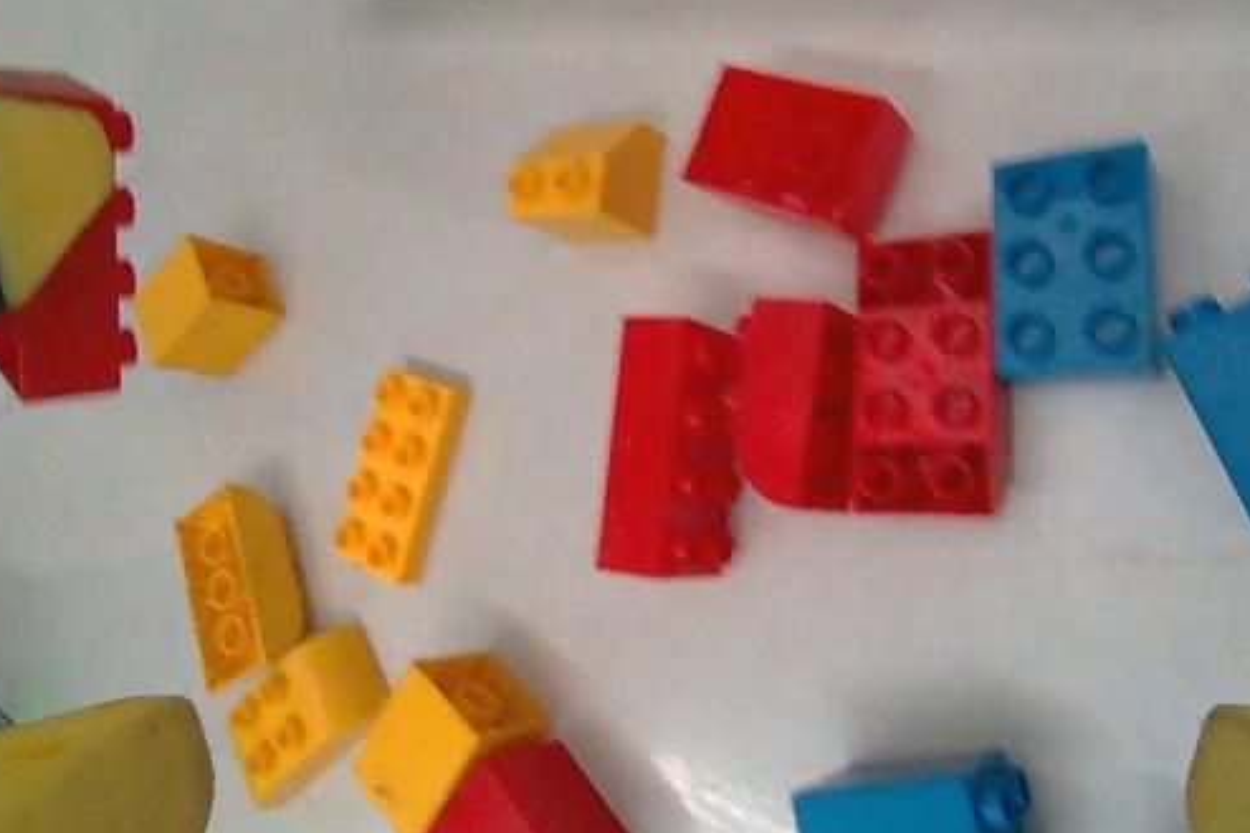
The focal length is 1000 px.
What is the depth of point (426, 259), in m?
0.332
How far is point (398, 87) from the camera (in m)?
0.352
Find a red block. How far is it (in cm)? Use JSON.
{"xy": [800, 148], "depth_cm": 24.1}
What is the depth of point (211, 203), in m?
0.400
